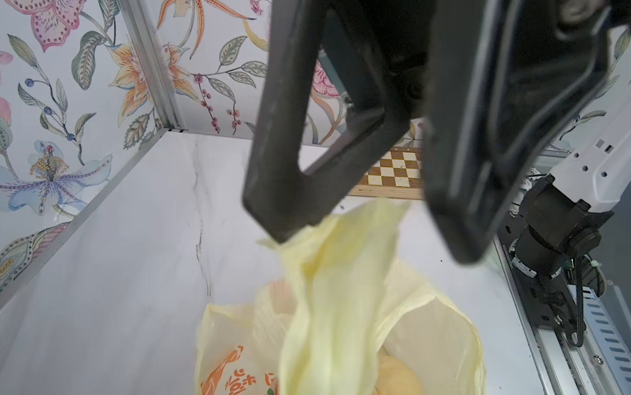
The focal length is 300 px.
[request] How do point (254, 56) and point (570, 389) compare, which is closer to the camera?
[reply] point (570, 389)
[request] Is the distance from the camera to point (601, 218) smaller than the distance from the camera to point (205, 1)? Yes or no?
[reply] yes
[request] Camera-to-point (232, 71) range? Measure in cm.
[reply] 68.1
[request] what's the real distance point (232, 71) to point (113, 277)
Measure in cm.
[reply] 45.4
